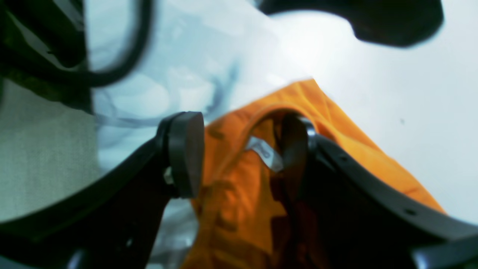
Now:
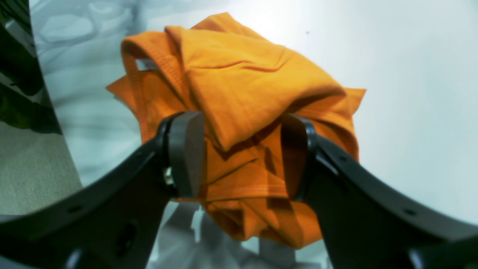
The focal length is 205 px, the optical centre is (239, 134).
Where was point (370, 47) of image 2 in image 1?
[467, 162]
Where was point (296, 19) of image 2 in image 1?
[386, 107]
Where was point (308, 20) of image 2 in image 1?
[400, 111]
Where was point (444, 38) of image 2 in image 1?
out of view
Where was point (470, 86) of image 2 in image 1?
out of view
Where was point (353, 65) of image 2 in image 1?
[445, 181]
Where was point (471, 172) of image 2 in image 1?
out of view
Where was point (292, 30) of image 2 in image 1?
[379, 119]
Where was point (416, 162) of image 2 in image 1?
out of view
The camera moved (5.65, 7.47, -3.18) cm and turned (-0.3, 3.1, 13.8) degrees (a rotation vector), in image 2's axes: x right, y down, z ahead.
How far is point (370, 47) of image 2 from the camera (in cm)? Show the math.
Match in image 1: (467, 162)
Lens distortion: too large to triangulate
Depth by eye ≈ 23.5 cm
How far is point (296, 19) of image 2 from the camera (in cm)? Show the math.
Match in image 1: (386, 107)
Lens distortion: small
With the camera's turn undone = (386, 107) rotated by (0.3, -3.1, -13.8) degrees = (360, 75)
Disparity in x = 360 - 296 = 64 px
Pixels from centre = 360 - 239 = 121 px
Depth = (focal length * move right - pixels from centre * move ahead) / disparity = (205 * 5.65 - 121 * (-3.18)) / 64 = (1158.25 - (-384.78)) / 64 = 1543.03 / 64 = 24.1 cm
